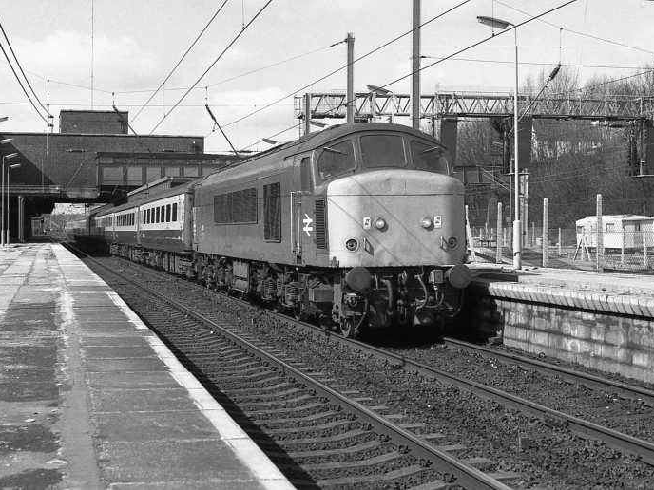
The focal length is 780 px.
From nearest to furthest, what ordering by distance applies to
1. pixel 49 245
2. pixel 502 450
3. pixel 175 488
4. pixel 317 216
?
pixel 175 488
pixel 502 450
pixel 317 216
pixel 49 245

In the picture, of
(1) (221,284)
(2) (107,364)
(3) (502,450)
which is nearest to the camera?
(3) (502,450)

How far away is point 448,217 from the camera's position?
12.8 m

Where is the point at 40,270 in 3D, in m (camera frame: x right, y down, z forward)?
(-10.54, 0.93, 28.48)

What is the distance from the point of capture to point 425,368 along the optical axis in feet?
33.9

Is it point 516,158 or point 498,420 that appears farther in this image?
point 516,158

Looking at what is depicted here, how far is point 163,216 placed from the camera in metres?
29.1

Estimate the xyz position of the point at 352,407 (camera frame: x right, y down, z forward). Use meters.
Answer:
(0.26, 1.72, 8.22)

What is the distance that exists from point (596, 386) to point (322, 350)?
4.45 metres

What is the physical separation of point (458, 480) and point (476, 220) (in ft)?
206

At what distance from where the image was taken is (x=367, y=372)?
1055 centimetres

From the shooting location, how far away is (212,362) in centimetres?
1172

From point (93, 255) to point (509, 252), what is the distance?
29.7 meters

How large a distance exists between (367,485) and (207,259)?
56.2ft

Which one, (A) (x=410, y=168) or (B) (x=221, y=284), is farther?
(B) (x=221, y=284)

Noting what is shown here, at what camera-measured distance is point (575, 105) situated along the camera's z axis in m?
38.6

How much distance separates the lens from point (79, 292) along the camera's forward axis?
19.5 meters

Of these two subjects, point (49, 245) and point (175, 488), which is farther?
point (49, 245)

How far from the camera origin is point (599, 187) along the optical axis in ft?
177

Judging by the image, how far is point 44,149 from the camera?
3048 inches

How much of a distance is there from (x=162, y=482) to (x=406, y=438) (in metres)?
2.61

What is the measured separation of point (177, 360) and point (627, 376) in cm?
596

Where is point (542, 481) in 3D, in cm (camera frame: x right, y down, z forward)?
(168, 185, 611)
